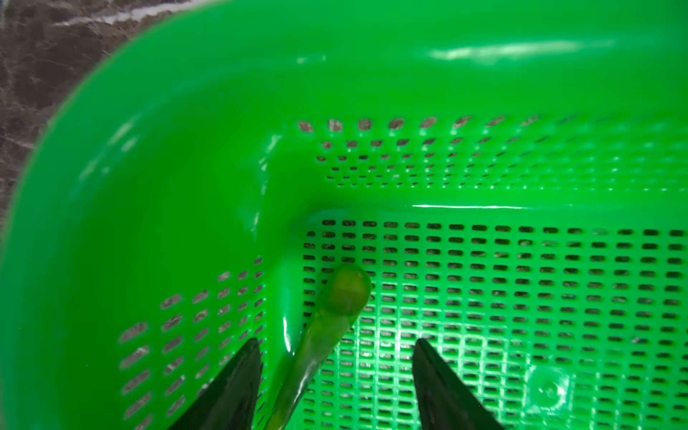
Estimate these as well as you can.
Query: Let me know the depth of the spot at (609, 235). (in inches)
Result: 4.9 inches.
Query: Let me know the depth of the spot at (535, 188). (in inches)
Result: 4.4 inches.
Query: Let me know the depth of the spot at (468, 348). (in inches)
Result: 5.4 inches.
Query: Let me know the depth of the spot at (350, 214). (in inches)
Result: 5.4 inches.
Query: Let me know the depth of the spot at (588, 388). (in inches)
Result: 5.2 inches.
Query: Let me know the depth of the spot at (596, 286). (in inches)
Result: 5.1 inches.
